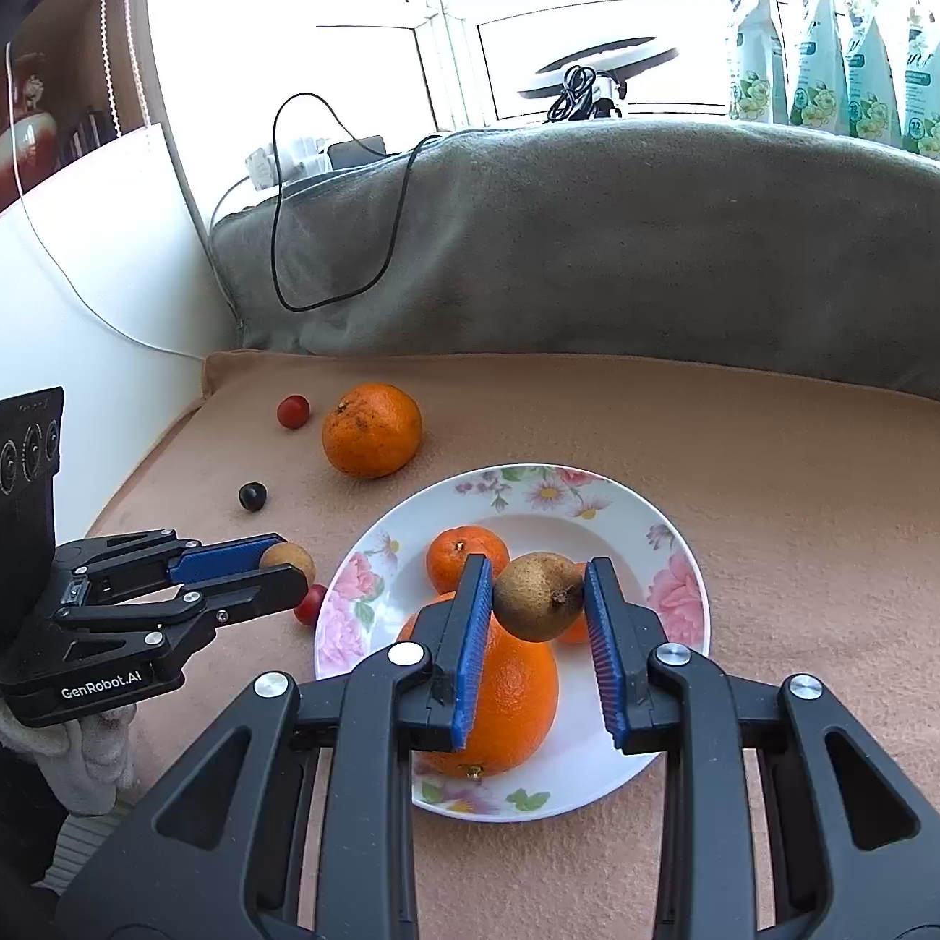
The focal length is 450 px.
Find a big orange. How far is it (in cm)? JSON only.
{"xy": [509, 695], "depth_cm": 12.8}
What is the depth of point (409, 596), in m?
0.218
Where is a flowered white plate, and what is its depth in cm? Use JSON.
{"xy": [668, 579], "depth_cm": 18.6}
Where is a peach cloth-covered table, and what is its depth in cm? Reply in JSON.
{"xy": [820, 543], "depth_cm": 20.3}
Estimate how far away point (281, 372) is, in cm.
46.5
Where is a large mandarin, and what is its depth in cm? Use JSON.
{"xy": [372, 431], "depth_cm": 27.6}
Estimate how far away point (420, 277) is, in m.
0.321
